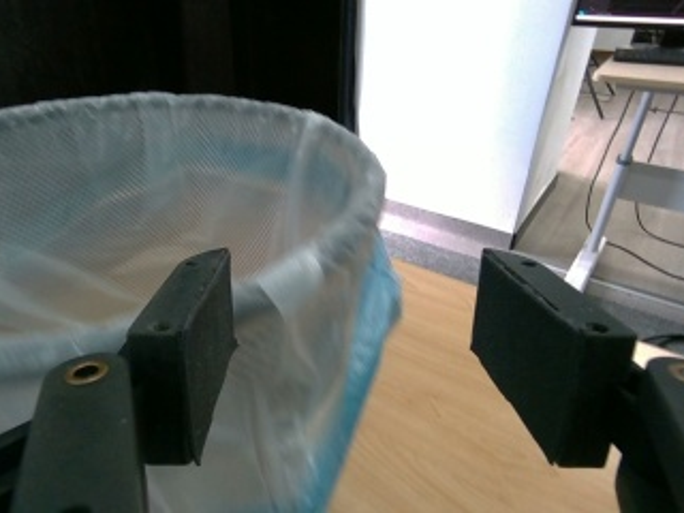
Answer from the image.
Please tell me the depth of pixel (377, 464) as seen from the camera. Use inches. 14.9 in.
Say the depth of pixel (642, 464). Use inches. 2.7 in.
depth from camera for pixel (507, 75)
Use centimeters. 156.3 cm.
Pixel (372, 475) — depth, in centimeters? 36.9 cm.
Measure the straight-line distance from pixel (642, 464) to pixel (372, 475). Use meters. 0.333 m.
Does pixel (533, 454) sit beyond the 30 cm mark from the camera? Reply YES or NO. YES.
